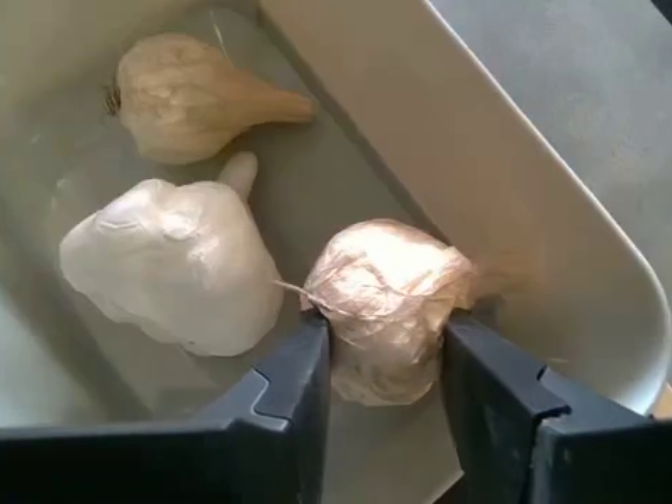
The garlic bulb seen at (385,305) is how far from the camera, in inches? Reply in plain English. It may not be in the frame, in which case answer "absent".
The depth of the garlic bulb seen at (385,305) is 3.9 inches.
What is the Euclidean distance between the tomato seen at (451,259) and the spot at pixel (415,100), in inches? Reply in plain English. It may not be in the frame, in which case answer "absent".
absent
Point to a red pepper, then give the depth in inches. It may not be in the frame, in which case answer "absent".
absent
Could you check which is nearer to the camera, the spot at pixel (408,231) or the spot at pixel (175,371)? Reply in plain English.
Of the two, the spot at pixel (408,231) and the spot at pixel (175,371), the one nearest the camera is the spot at pixel (408,231).
